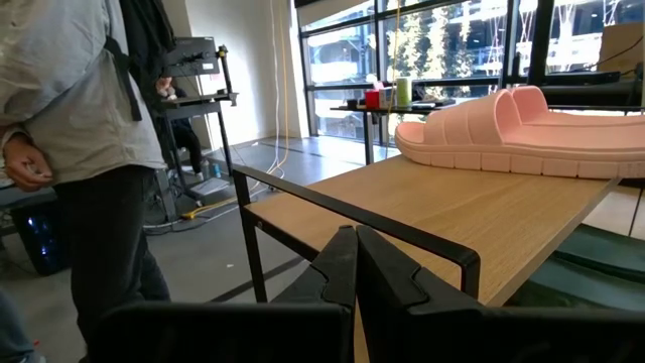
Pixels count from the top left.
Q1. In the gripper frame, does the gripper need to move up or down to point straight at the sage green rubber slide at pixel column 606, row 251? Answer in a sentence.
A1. Move down.

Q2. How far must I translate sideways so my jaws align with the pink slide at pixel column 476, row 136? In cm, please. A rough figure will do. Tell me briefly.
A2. Best guess: 12 cm right.

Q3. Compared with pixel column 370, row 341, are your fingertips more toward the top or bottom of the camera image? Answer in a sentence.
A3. The fingertips are nearer the top of the camera image than pixel column 370, row 341.

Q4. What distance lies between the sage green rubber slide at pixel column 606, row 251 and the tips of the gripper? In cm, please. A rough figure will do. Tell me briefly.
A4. Close to 41 cm.

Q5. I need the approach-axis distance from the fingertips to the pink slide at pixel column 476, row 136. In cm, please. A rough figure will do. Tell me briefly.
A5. 18 cm along the approach axis.

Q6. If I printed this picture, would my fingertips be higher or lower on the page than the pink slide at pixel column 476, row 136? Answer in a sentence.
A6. The fingertips are lower in the picture.

